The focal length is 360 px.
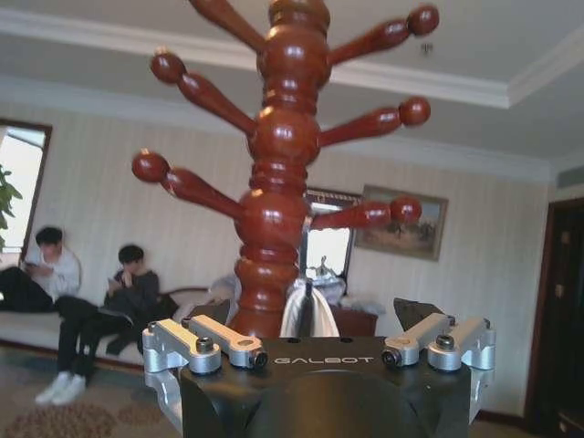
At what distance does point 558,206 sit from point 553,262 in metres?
0.52

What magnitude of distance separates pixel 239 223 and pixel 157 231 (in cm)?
334.5

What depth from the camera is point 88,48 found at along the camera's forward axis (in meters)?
2.61

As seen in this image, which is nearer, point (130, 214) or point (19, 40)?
point (19, 40)

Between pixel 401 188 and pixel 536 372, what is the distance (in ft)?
6.78

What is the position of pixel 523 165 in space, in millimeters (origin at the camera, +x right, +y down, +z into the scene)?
(2238, -561, 3478)

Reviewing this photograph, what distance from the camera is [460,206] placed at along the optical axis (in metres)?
3.46

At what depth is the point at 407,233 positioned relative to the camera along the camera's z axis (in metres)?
3.45

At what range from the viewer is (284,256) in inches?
15.25

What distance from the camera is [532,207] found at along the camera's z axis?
11.336 feet

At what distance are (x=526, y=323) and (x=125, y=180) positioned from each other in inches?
161.59

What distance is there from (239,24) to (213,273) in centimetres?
323.9

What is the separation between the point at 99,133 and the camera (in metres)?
3.56

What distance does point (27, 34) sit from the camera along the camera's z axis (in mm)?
2542

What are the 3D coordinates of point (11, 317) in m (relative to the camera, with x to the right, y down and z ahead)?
(-2.260, 0.753, 2.853)

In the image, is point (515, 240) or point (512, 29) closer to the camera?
point (512, 29)

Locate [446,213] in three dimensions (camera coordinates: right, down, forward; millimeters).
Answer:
(1476, -89, 3461)

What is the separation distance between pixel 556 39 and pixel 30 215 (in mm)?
4416

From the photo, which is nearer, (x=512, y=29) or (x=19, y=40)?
(x=512, y=29)

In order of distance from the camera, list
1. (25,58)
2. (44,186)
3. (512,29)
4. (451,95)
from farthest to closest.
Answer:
1. (44,186)
2. (25,58)
3. (451,95)
4. (512,29)

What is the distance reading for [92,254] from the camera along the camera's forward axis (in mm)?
3472

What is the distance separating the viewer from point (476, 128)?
116.22 inches

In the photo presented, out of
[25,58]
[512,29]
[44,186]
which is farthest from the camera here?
[44,186]
